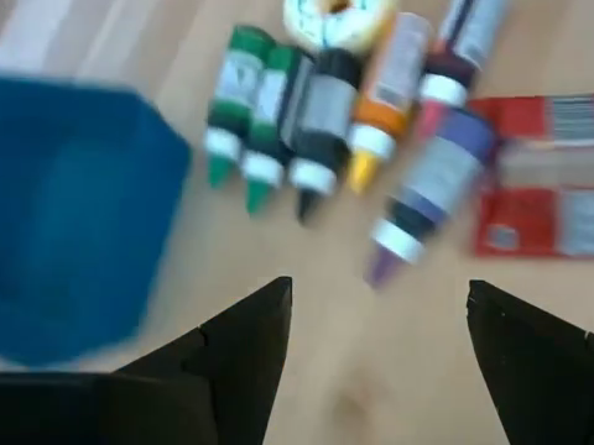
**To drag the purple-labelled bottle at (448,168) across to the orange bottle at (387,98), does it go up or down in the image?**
up

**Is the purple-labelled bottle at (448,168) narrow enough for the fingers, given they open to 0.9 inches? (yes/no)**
no

